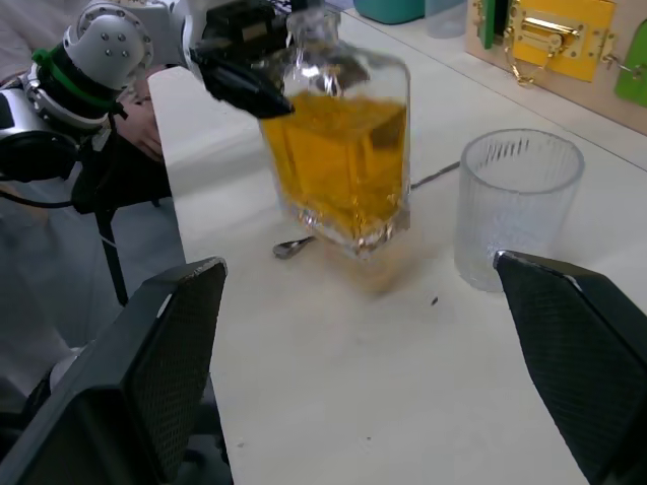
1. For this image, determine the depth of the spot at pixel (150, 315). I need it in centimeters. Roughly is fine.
6
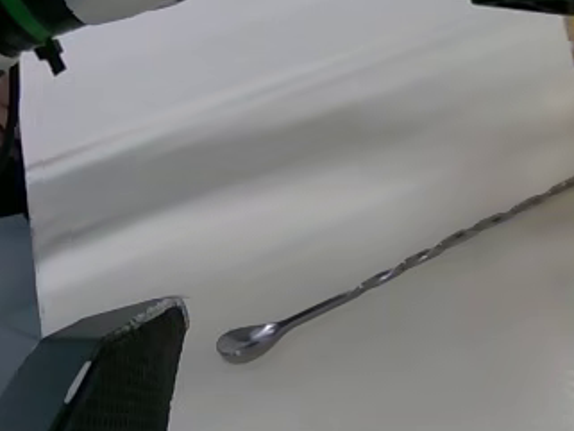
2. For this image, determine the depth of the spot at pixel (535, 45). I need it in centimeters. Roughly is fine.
44
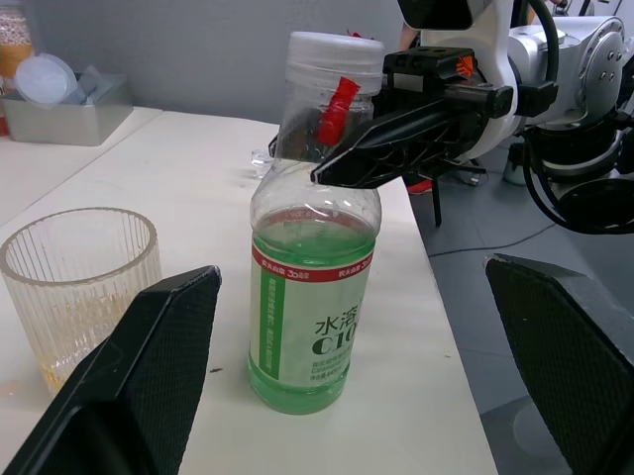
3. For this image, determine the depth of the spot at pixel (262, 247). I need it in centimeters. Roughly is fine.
18
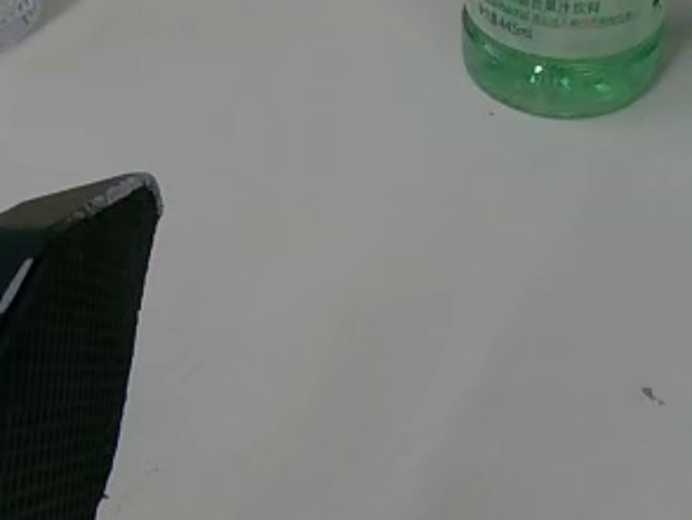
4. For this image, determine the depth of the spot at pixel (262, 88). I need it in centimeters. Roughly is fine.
29
